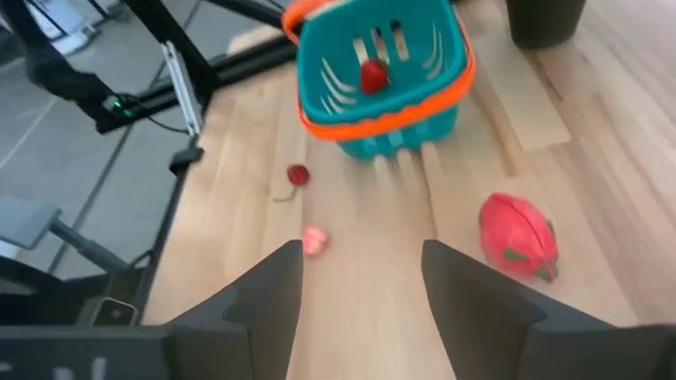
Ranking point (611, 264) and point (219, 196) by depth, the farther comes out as point (219, 196).
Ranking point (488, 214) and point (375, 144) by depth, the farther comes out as point (375, 144).
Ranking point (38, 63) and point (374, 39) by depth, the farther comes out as point (38, 63).
